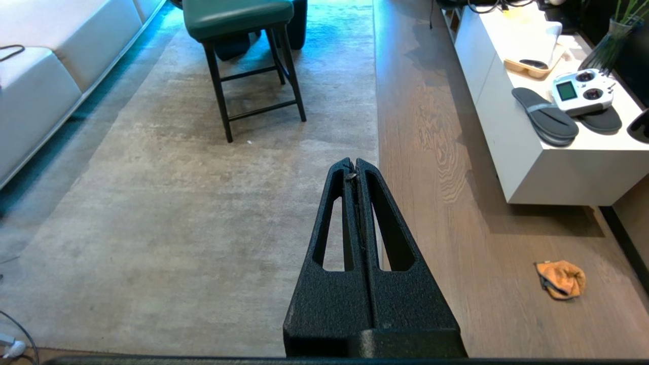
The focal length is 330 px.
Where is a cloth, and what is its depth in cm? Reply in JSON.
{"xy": [561, 279], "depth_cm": 114.0}
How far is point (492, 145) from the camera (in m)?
1.411
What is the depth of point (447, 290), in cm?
117.1
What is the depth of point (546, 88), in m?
1.192
